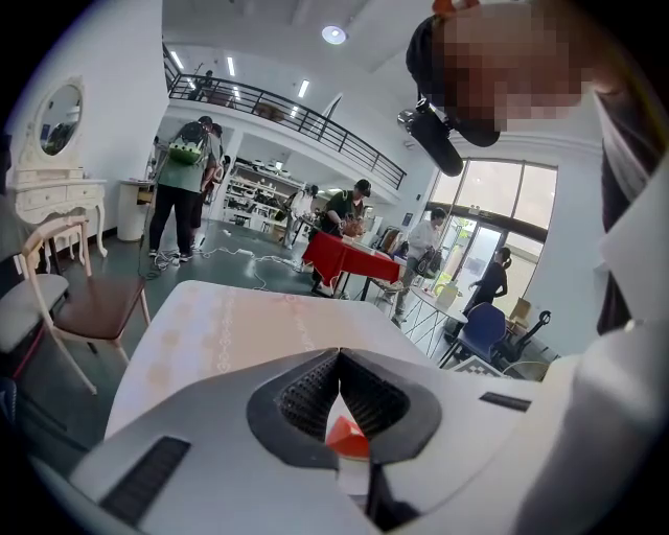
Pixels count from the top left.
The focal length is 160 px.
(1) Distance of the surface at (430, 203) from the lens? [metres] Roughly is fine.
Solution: 3.6 m
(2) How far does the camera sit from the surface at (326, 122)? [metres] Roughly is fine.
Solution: 2.8 m
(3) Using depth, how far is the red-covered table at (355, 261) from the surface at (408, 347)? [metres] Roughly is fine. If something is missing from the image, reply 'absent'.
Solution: 0.9 m
